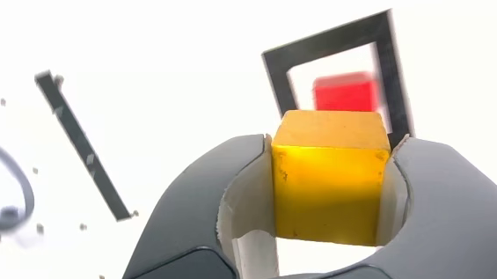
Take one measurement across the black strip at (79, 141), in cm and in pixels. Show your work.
Actual span ≈ 14.8 cm
Edges: (41, 74), (123, 219)
Span in the image = √((123 − 41)² + (219 − 74)²) = 167 px
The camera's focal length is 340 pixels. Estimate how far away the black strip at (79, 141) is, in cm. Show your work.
Distance from the camera = focal length × actual span / span in the image = 340 × 14.8 / 167 = 30.1 cm
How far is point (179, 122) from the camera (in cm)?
28.9
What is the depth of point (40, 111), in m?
0.301
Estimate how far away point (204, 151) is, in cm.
29.6
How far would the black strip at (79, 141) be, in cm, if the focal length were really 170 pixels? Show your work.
Distance from the camera = focal length × actual span / span in the image = 170 × 14.8 / 167 = 15.1 cm
